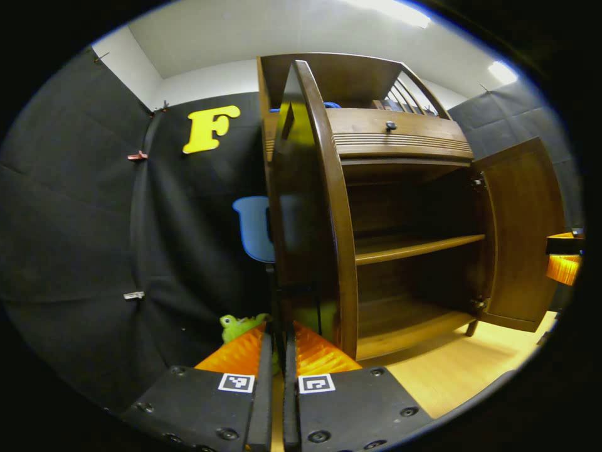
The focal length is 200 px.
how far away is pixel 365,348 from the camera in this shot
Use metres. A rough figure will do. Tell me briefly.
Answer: Pixel 365,348 sits about 0.40 m away.
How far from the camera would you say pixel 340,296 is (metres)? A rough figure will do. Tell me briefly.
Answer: Estimated at 0.11 m.
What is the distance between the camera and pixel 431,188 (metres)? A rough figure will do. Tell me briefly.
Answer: The depth is 0.63 m.
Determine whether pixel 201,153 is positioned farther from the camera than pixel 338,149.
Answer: Yes
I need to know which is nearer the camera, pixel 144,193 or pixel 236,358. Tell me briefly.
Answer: Pixel 236,358 is in front.
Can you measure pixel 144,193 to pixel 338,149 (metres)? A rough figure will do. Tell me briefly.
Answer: Best guess: 0.85 m.
